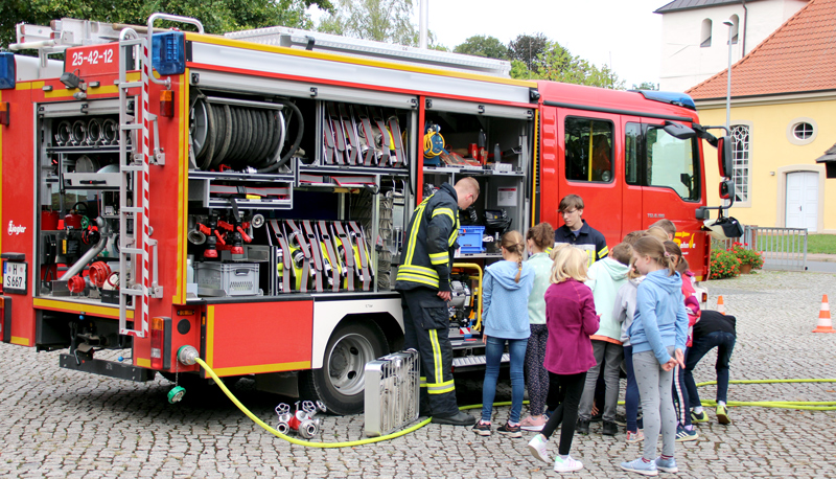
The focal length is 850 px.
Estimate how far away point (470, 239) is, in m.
7.703
